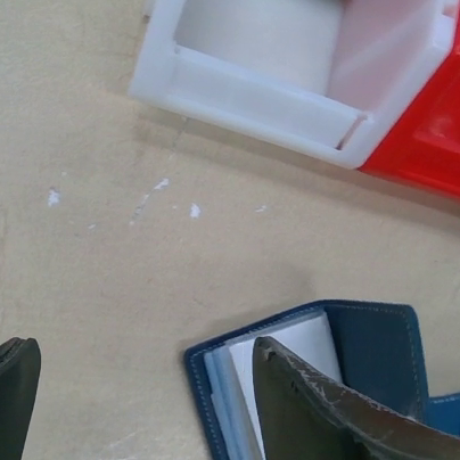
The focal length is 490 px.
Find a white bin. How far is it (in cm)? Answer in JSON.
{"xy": [294, 65], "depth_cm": 26.5}
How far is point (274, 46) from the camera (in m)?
0.262
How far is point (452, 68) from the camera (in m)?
0.202
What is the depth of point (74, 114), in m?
0.237
